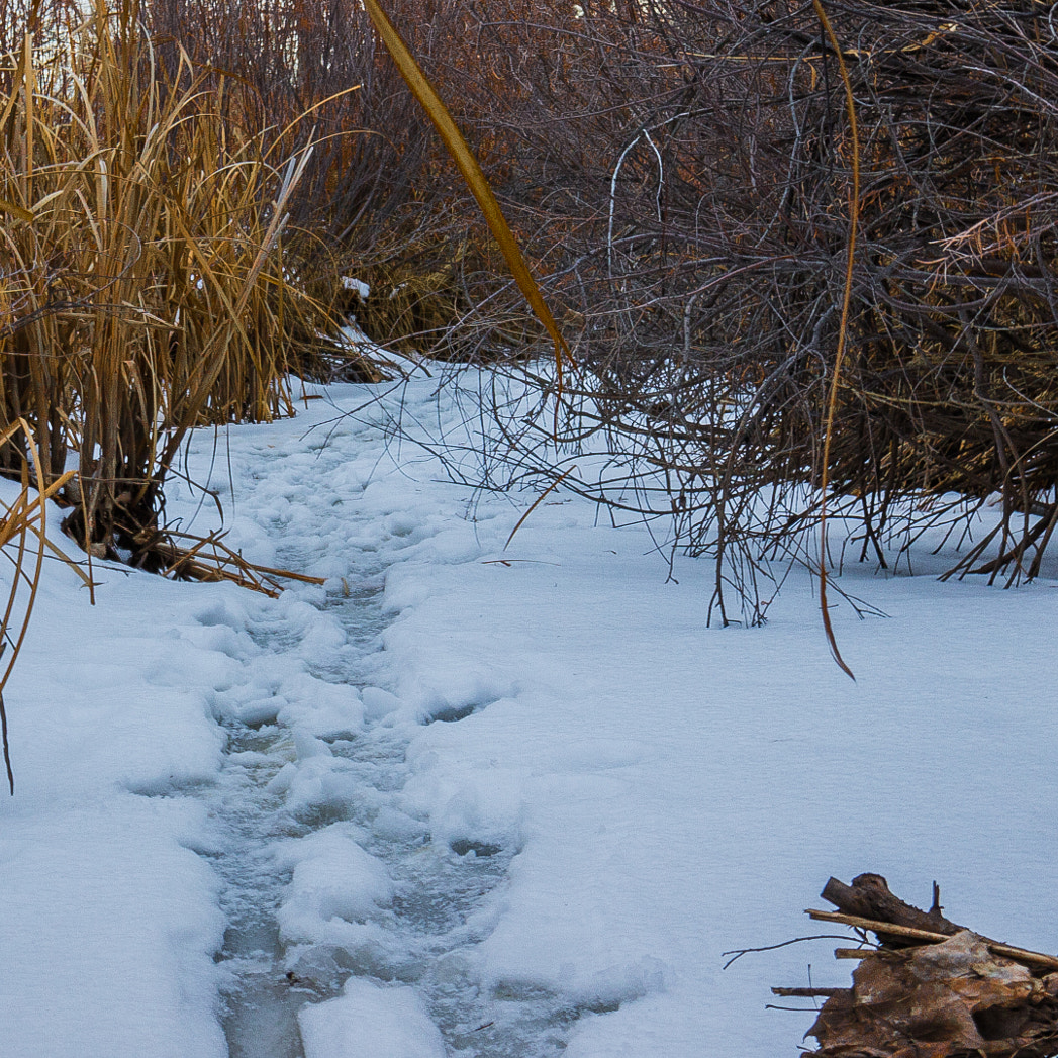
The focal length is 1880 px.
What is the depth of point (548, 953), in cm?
260.5
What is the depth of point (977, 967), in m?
2.09
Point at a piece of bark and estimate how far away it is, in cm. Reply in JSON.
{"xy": [884, 906], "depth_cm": 229.9}
